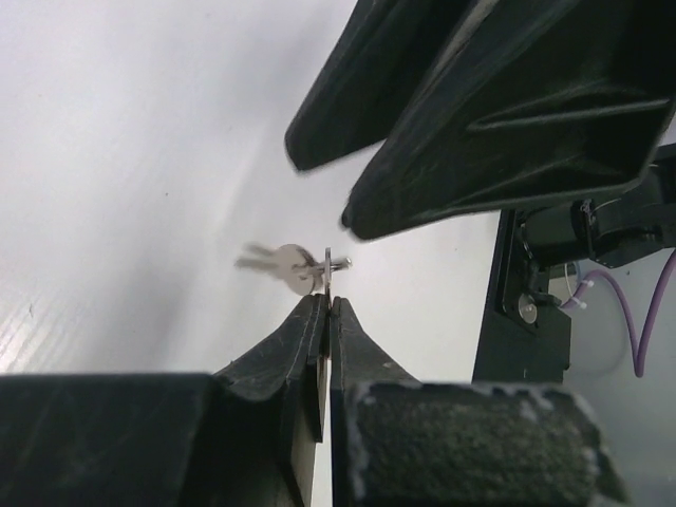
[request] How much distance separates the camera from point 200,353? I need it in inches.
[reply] 9.2 inches
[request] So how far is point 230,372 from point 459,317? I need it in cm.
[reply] 30.9 centimeters
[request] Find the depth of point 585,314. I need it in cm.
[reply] 48.4 centimeters
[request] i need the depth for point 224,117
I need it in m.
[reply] 0.275 meters
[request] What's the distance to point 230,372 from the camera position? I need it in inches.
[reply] 3.1 inches
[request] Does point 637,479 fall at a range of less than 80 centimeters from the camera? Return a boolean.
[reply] true
